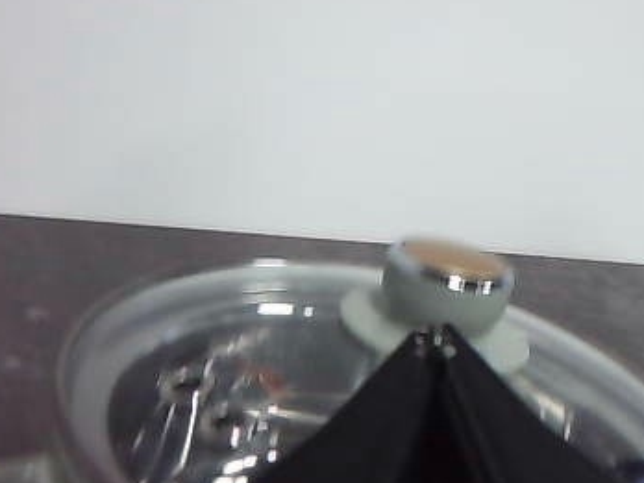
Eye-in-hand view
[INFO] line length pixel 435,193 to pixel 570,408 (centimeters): 59.1
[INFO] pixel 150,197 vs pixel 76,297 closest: pixel 76,297
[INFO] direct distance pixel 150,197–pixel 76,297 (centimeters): 20.3
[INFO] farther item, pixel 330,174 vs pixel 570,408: pixel 330,174
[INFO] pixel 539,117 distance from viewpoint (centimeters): 92.7
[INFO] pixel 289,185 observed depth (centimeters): 87.3
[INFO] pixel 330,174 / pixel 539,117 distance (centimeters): 25.2
